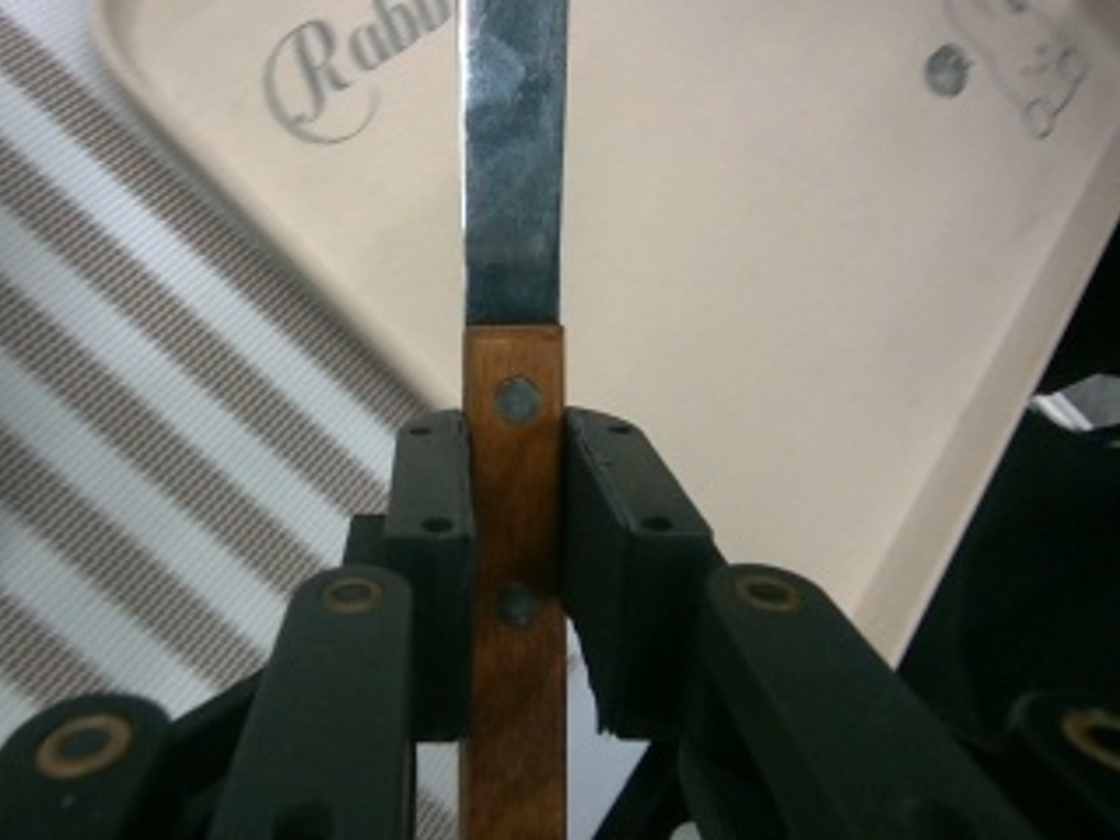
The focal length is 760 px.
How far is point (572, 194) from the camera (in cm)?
22.1
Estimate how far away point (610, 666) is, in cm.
7.2
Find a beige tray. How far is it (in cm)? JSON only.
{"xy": [855, 166], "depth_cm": 26.7}
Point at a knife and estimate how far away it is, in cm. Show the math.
Location: (505, 131)
Endpoints: (467, 419), (561, 419)
Size in the image = 561 - 467 = 94 px
Physical size ≈ 1.2 cm
Distance from the camera = focal length * physical size / size in the image = 760 * 1.2 / 94 = 9.7 cm
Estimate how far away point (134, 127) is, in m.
0.181
